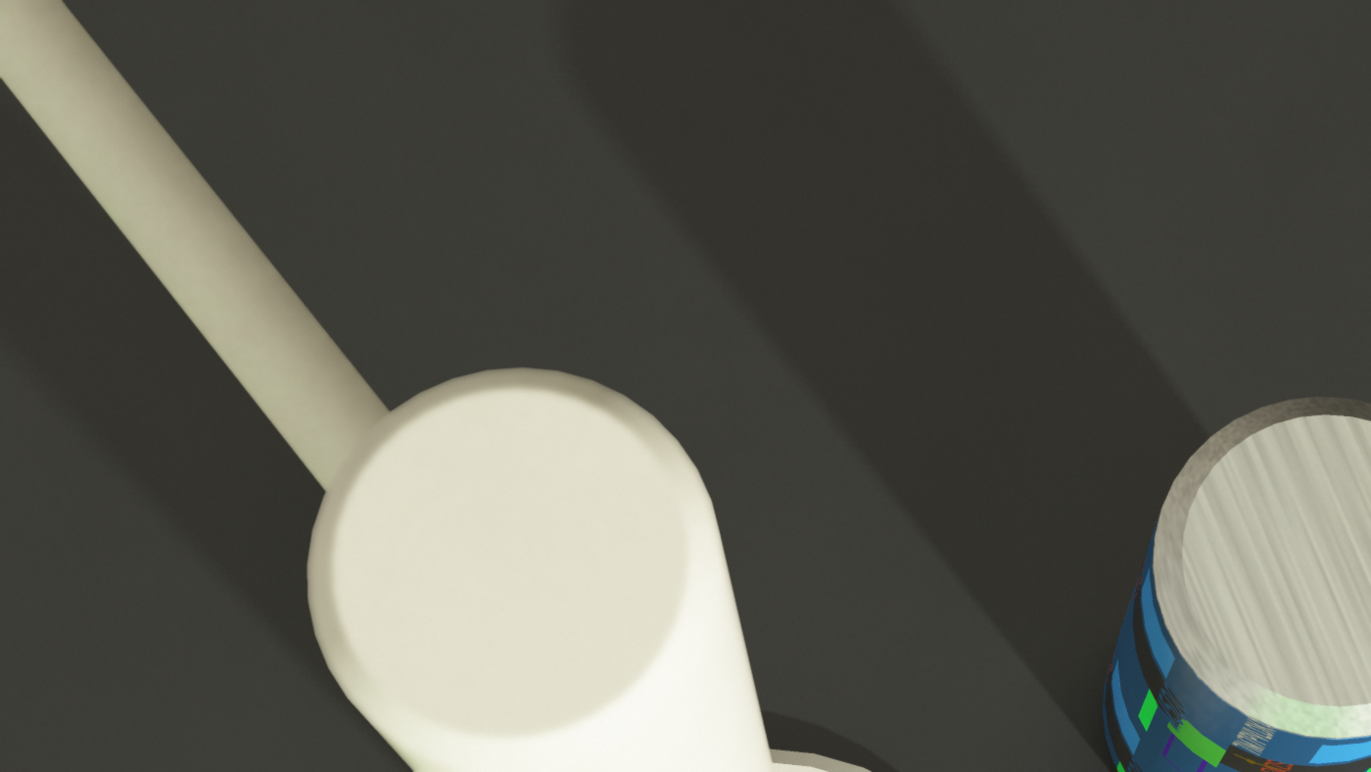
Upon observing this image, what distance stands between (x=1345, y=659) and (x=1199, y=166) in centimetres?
18.4

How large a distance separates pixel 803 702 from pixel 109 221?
0.566 ft

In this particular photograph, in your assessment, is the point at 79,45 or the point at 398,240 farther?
the point at 398,240

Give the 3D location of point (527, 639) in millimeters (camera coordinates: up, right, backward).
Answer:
(-16, -10, -210)

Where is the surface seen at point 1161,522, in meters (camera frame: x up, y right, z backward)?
(-0.021, 0.073, -0.491)

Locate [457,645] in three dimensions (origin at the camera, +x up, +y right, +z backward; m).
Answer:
(-0.017, -0.015, -0.210)

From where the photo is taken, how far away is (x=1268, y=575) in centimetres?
48.5

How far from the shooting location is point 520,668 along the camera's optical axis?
20.9 cm

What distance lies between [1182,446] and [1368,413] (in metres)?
0.137

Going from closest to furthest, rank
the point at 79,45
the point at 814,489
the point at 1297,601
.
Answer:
the point at 79,45 → the point at 1297,601 → the point at 814,489

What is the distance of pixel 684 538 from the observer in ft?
0.693

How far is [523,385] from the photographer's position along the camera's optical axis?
215 millimetres

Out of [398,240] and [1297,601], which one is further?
[398,240]

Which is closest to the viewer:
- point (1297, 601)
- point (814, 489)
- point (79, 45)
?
point (79, 45)

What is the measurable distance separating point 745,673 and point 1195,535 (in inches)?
9.90

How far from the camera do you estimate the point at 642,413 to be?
0.215 metres

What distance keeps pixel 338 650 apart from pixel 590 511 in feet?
0.062

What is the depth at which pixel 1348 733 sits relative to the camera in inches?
18.93

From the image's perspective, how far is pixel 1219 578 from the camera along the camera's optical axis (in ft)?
1.591

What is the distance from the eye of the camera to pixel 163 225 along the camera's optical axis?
1.067 feet

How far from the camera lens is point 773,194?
0.648 m

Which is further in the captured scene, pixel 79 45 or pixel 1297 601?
pixel 1297 601

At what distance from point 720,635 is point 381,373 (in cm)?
43.0
